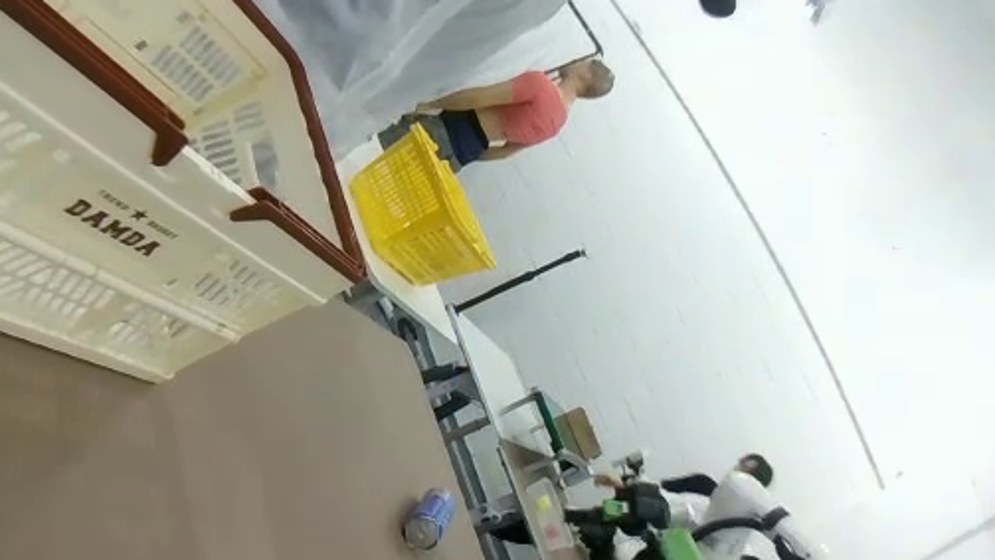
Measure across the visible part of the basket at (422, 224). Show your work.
Physical size ~ 32.5 cm
Edge pixels: (386, 153), (448, 277)
Size in pixels = sqrt((448 - 386)**2 + (277 - 153)**2) = 139 px
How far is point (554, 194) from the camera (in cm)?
483.5
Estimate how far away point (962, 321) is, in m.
3.585
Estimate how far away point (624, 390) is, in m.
4.479
